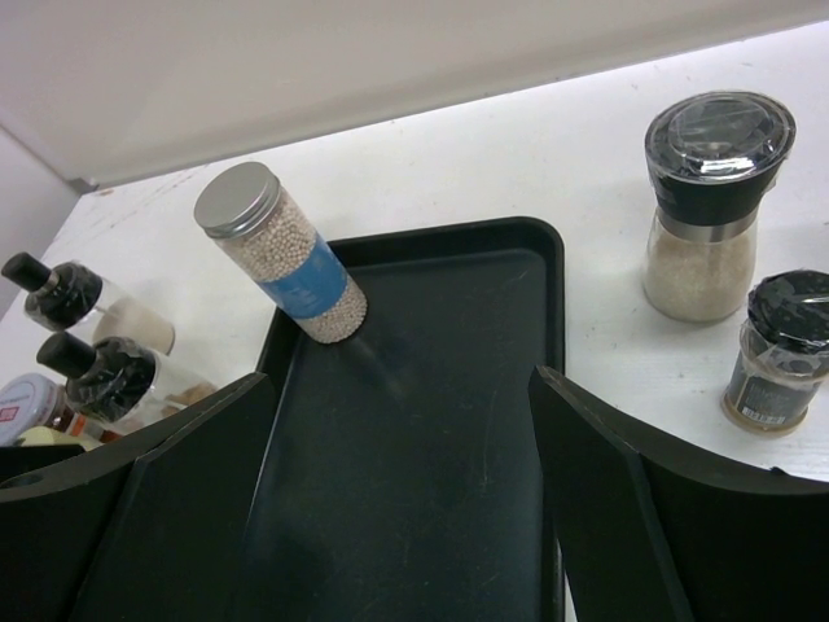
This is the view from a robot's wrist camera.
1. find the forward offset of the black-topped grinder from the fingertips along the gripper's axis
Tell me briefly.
The black-topped grinder: 11.4 cm.
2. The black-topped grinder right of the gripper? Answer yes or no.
yes
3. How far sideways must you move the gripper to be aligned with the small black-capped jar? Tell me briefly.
Looks like 15.8 cm right.
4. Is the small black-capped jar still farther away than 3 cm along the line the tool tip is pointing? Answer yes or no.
yes
